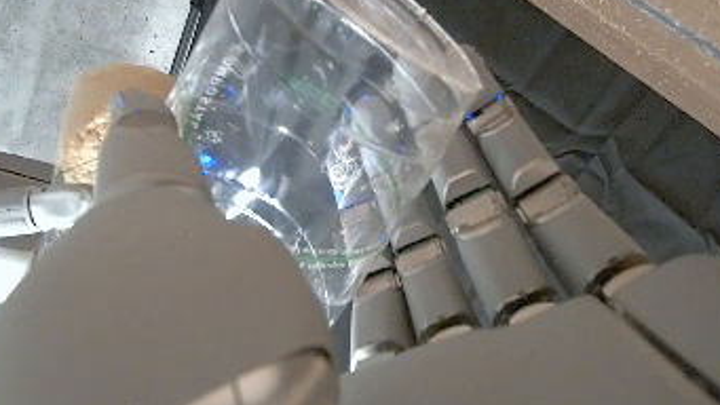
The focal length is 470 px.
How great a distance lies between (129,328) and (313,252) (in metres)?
0.063

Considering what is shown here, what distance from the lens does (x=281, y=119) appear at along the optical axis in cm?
10.1

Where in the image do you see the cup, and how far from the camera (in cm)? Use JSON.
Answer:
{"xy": [317, 98], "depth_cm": 9.9}

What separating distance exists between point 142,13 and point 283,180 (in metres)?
0.816

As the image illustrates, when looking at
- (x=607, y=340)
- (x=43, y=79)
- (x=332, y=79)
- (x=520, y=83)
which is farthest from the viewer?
(x=43, y=79)

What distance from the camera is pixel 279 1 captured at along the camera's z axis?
0.095 m

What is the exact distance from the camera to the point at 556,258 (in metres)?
0.098

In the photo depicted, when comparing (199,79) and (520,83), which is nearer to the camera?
(199,79)

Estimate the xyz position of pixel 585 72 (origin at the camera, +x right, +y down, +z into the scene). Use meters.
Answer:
(0.242, -0.127, 0.500)

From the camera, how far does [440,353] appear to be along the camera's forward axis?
65mm

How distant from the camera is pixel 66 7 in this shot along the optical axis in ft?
2.378

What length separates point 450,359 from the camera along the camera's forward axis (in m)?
0.064

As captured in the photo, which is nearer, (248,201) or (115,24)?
(248,201)

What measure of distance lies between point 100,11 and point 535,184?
0.831 meters

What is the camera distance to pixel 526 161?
0.374 feet

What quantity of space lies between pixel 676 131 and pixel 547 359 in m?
0.489

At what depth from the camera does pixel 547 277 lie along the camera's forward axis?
0.098m

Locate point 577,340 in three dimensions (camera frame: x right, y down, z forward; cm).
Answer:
(2.9, 1.7, 6.2)
